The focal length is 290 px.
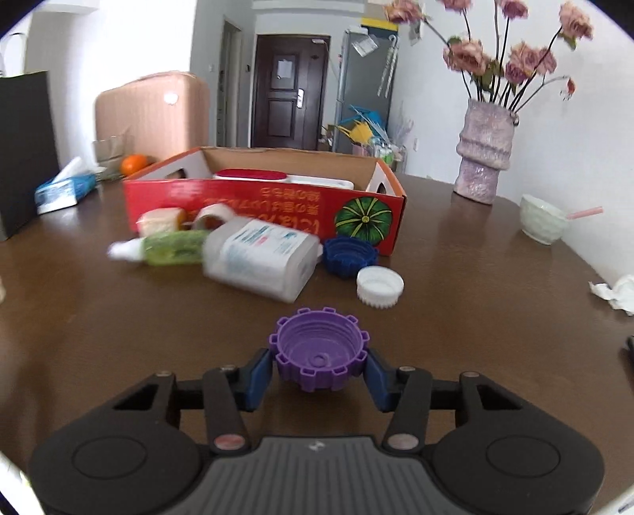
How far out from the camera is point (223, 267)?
22.9cm

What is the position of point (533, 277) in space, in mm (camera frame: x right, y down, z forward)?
(291, -11, 321)

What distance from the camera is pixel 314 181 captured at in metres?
0.464

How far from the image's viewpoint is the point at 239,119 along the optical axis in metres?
3.826

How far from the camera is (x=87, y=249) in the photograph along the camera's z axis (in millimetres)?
282

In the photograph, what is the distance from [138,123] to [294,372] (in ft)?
2.355

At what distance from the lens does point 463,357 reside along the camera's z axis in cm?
20.0

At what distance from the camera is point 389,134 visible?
2.604m

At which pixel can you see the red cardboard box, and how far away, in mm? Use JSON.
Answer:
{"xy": [261, 211], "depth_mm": 294}

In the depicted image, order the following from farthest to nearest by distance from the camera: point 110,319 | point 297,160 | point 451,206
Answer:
point 451,206
point 297,160
point 110,319

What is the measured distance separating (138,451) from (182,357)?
0.145m

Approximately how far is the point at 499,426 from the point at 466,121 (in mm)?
705

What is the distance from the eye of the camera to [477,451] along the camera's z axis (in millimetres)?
49

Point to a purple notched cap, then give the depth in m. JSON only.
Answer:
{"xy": [319, 354], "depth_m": 0.141}

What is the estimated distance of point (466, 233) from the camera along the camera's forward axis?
0.411 metres

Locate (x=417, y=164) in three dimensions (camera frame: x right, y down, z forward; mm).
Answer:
(643, -789, 1720)

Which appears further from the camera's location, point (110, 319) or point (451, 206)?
point (451, 206)

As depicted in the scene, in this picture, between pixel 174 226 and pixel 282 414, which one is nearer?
pixel 282 414

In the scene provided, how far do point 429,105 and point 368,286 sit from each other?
178.3cm
